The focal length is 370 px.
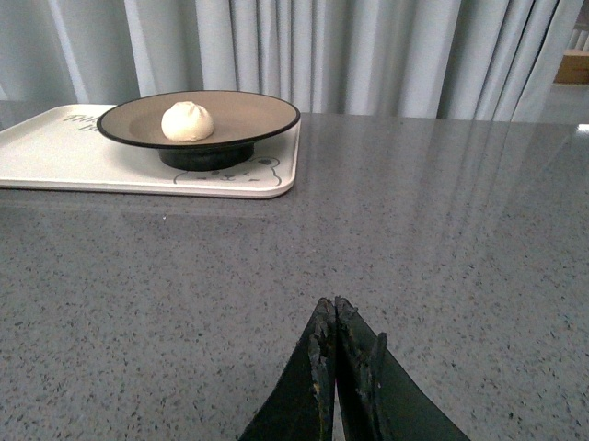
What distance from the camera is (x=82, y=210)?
336mm

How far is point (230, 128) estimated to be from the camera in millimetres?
469

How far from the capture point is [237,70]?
0.61 m

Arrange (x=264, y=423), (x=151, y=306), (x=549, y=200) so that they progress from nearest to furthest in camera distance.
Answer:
(x=264, y=423) → (x=151, y=306) → (x=549, y=200)

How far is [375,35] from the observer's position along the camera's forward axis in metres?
0.56

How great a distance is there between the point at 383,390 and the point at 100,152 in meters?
0.48

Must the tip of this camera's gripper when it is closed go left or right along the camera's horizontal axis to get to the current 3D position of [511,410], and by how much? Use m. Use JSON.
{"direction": "right", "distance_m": 0.099}

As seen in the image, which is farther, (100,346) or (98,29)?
(98,29)

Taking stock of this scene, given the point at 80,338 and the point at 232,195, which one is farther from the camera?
the point at 232,195

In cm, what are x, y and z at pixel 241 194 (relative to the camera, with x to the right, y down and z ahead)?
(-5.1, -3.0, 35.3)

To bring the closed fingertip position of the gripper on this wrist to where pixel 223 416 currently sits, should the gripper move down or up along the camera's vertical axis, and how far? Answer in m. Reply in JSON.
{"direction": "down", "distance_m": 0.069}

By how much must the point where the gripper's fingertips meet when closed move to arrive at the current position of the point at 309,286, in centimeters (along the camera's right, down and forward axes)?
(0.2, 2.0, 15.4)

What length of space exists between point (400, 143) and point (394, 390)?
1.611ft

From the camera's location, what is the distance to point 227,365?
0.20 m

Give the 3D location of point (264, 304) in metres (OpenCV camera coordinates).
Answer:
(-0.020, 0.052, 0.238)

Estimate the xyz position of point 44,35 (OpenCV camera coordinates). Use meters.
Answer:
(-0.430, -0.326, 0.623)

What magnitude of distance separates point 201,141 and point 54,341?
0.862 feet

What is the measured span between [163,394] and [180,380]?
11 millimetres

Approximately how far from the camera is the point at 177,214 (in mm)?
332

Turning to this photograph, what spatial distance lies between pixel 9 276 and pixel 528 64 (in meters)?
0.71

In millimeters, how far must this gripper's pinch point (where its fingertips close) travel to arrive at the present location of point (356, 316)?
13

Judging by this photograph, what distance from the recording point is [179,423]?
17.0 cm

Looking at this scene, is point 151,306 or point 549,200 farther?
point 549,200

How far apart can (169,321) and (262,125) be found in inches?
11.97

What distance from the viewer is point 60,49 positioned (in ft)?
2.04

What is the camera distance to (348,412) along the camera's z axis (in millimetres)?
76

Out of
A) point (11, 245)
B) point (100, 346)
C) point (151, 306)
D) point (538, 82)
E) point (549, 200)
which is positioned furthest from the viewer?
point (538, 82)
